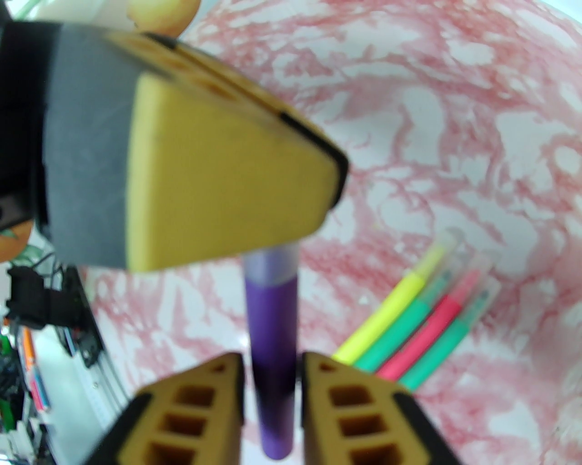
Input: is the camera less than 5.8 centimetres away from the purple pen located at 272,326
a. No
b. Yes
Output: a.
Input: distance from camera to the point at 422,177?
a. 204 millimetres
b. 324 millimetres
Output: a.
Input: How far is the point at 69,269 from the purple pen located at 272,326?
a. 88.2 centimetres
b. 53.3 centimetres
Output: b.
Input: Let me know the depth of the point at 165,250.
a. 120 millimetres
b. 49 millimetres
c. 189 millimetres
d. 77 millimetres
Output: b.
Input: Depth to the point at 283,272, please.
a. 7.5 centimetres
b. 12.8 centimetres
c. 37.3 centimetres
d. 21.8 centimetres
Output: a.
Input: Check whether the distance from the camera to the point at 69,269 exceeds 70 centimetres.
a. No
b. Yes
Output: a.
